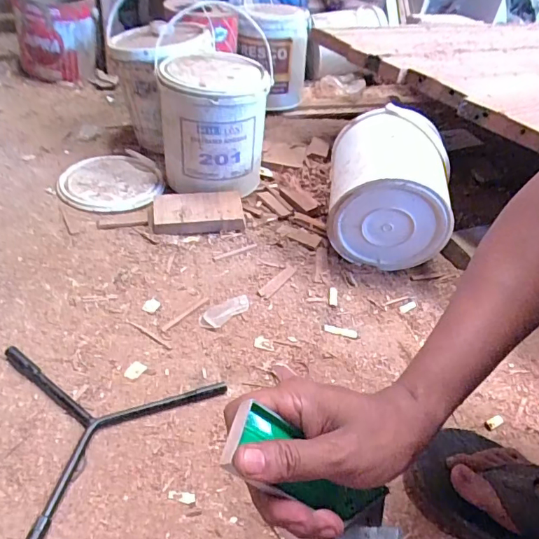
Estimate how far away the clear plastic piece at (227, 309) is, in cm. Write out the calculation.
Endpoints: (201, 326), (247, 296)
Real size ≈ 7.3 cm
Size in pixels = √((247 − 201)² + (326 − 296)²) = 55 px
Focal length ≈ 460 px
Distance from the camera = focal length × real size ÷ size in pixels = 460 × 7.3 ÷ 55 = 61.1 cm
